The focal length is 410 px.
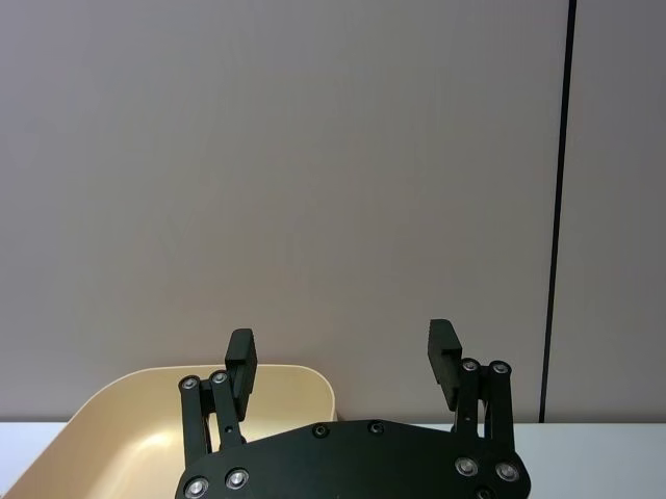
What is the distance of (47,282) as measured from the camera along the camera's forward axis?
0.393 m

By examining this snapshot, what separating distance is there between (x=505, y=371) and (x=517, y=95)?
0.656 feet

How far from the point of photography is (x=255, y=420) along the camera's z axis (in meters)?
0.410

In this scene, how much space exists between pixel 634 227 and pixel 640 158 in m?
0.051

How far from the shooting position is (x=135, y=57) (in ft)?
0.963

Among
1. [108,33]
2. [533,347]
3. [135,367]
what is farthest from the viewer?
[135,367]

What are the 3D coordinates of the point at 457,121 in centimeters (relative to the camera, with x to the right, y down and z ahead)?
(8.4, -8.8, 27.9)

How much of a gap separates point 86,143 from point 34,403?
13.77 inches

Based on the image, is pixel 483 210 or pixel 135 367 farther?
pixel 135 367

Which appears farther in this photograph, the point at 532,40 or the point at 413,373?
the point at 413,373

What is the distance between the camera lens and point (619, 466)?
34.2cm

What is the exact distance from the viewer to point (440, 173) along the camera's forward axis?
301 mm

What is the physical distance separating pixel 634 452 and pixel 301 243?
1.111 feet

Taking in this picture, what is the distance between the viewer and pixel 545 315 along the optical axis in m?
0.340

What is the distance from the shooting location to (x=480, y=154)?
29.2 centimetres

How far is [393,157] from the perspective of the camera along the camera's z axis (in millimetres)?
301

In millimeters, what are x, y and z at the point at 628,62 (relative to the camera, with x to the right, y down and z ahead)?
(182, -116, 251)

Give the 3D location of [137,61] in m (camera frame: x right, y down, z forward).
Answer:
(-0.143, -0.137, 0.294)

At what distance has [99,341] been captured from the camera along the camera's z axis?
0.421 meters

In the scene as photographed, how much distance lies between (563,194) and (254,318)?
27.7cm

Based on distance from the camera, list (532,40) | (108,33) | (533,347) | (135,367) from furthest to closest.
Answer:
(135,367) → (533,347) → (108,33) → (532,40)

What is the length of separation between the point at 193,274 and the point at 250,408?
0.481 feet

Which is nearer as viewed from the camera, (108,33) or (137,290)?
(108,33)
